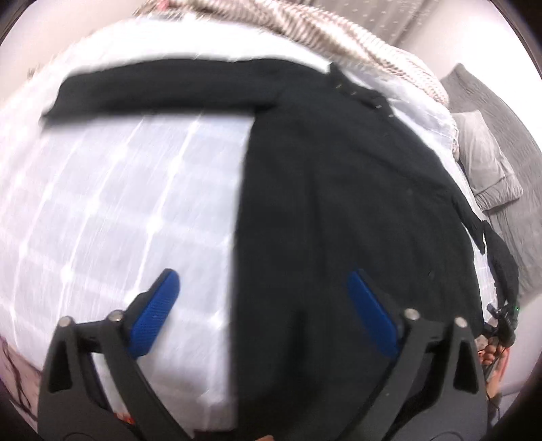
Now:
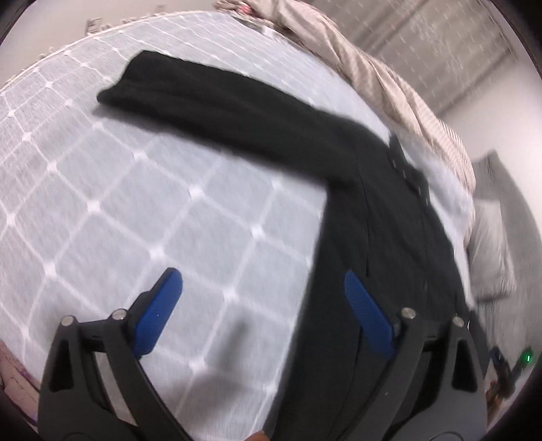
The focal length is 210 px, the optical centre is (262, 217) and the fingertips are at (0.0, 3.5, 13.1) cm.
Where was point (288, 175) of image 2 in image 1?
[206, 114]
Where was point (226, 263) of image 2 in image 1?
[147, 202]
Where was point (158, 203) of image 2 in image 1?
[90, 174]
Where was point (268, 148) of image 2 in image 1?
[181, 99]
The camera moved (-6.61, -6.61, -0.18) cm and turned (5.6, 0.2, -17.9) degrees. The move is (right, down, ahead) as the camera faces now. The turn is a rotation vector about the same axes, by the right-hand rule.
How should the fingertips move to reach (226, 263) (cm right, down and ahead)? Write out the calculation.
In image 1: (147, 202)
Lens distortion: too large to triangulate
Depth ≈ 16.7 cm
Right of the camera = (x - centre x) · depth / focal length = (226 - 262) · 16.7 / 210 = -2.9 cm
Down from the camera = (y - centre y) · depth / focal length = (263 - 217) · 16.7 / 210 = 3.7 cm
From the fingertips = (right, down, depth) - fingertips = (-2.9, 3.7, 16.7) - (0.0, 3.5, 13.1) = (-2.9, 0.2, 3.6) cm
Between the fingers? no
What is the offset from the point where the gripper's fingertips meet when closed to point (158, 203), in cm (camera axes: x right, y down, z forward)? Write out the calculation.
In image 1: (90, 174)
Lens distortion: too large to triangulate
Depth ≈ 16.0 cm
Right of the camera ≈ -8.8 cm
Down from the camera ≈ -1.2 cm
From the fingertips = (right, down, depth) - fingertips = (-8.8, -1.2, 16.0) - (0.0, 3.5, 13.1) = (-8.8, -4.7, 2.9) cm
Between the fingers? no
